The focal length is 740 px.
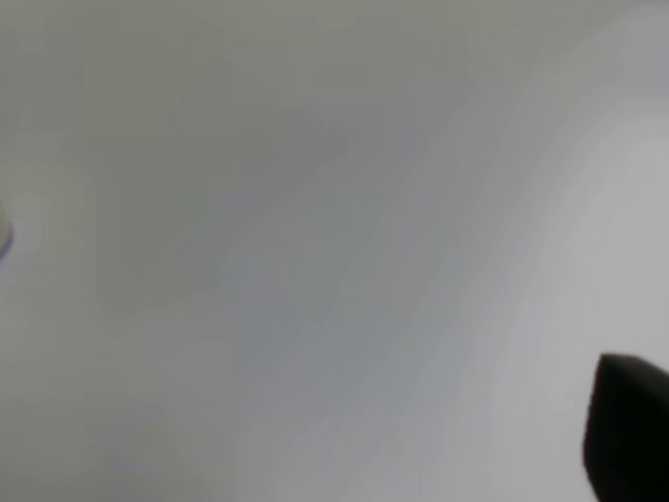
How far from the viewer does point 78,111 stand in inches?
19.39

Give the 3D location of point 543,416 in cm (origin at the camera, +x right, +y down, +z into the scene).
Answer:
(10.7, 8.5, 38.4)

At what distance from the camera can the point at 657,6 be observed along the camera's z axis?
1.925 feet

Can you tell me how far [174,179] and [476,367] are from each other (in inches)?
8.48

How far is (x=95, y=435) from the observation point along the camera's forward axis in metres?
0.368

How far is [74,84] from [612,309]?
372 millimetres

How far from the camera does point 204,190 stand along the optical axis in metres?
0.460

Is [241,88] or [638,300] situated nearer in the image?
[638,300]

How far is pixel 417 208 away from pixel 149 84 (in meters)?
0.204

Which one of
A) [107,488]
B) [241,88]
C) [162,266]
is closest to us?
[107,488]

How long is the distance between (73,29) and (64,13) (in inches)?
0.76

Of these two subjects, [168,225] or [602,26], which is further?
[602,26]

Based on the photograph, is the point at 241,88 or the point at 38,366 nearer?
the point at 38,366

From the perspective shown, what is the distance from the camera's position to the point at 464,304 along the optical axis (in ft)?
1.382

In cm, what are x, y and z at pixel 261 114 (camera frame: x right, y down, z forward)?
(-4.9, -9.1, 49.9)

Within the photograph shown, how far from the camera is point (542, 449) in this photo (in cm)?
37.4

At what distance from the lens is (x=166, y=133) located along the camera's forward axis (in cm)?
48.5

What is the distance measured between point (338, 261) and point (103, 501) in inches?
6.98

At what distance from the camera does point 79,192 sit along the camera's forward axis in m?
0.454

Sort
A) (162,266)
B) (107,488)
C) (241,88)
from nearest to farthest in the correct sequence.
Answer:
(107,488) → (162,266) → (241,88)

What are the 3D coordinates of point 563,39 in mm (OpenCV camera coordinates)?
(169, -156, 558)

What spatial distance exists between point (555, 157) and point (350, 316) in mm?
184

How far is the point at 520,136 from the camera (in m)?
0.499
